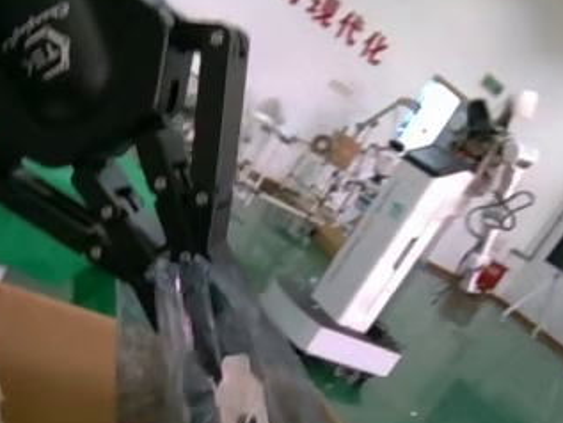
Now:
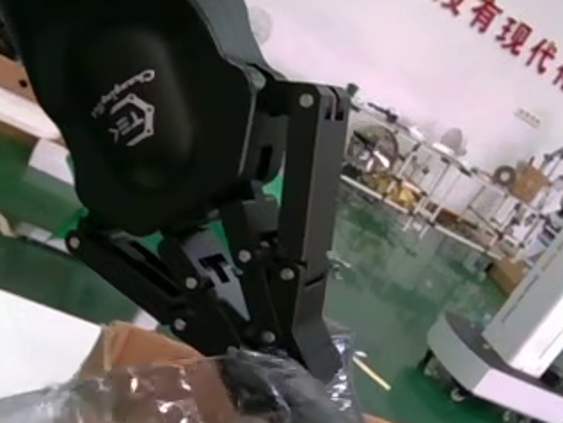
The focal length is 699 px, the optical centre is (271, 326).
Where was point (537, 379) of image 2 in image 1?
[363, 334]
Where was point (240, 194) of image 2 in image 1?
[153, 126]
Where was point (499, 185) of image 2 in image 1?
[318, 153]
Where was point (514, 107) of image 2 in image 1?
[327, 78]
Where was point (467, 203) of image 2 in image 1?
[289, 171]
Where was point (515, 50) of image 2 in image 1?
[326, 22]
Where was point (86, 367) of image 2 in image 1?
out of view
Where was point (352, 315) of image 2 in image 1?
hidden
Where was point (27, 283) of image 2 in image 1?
out of view
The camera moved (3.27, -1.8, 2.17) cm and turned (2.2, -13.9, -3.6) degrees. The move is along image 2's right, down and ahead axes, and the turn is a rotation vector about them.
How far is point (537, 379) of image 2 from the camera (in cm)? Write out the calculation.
Same point in image 1: (363, 334)
Lens distortion: small
Without the rotation = (363, 334) rotated by (-2.2, 13.9, 3.6) degrees = (543, 374)
Disparity in x = 543 − 537 = 6 px, too small to triangulate
Estimated depth ≈ 319.5 cm
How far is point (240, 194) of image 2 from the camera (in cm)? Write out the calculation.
Same point in image 1: (153, 126)
Lens distortion: small
Without the rotation = (153, 126) rotated by (-2.2, 13.9, 3.6) degrees = (336, 155)
Disparity in x = 336 − 240 = 96 px
Pixels from centre = 336 − 271 = 65 px
Depth = (focal length × move right − pixels from centre × move ahead) / disparity = (699 × 3.27 − 65 × 2.17) / 96 = (2285.73 − 141.05) / 96 = 2144.68 / 96 = 22.3 cm
